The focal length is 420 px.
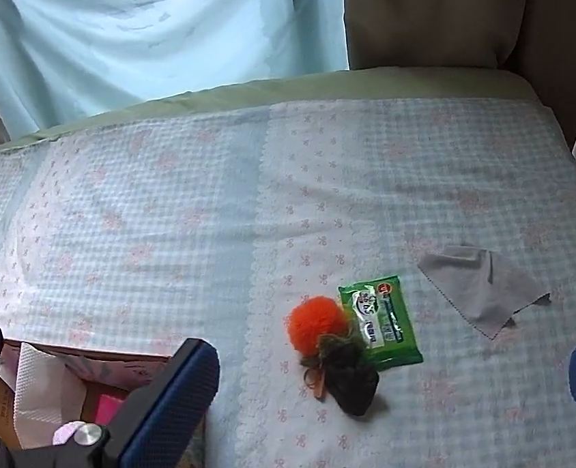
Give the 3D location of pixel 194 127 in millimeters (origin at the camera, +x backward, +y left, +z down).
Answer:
(-822, 196, -210)

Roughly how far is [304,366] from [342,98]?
1.724ft

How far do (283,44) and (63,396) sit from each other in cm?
96.9

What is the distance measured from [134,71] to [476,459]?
1.239m

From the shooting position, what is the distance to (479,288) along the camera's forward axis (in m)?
0.487

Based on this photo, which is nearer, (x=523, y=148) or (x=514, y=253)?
(x=514, y=253)

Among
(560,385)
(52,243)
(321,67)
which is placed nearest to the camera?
(560,385)

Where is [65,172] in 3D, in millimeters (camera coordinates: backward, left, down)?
(-859, 522, -133)

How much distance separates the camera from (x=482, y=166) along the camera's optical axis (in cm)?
61.0

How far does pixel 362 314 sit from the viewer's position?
49.7cm

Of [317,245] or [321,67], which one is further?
[321,67]

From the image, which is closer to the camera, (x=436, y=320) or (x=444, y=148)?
(x=436, y=320)

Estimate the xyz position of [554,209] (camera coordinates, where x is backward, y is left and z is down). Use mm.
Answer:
(-526, -389, -37)

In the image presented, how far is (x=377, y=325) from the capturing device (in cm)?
48.3

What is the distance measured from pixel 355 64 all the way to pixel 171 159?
0.462 m

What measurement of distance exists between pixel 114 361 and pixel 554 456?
506mm

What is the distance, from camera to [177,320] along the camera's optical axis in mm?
573

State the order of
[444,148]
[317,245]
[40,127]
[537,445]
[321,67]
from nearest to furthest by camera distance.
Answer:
1. [537,445]
2. [317,245]
3. [444,148]
4. [321,67]
5. [40,127]

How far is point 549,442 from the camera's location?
0.350 meters

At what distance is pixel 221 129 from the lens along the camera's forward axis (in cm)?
80.2

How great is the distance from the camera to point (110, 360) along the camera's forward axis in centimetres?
45.0

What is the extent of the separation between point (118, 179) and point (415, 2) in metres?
0.686

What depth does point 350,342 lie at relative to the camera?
447mm
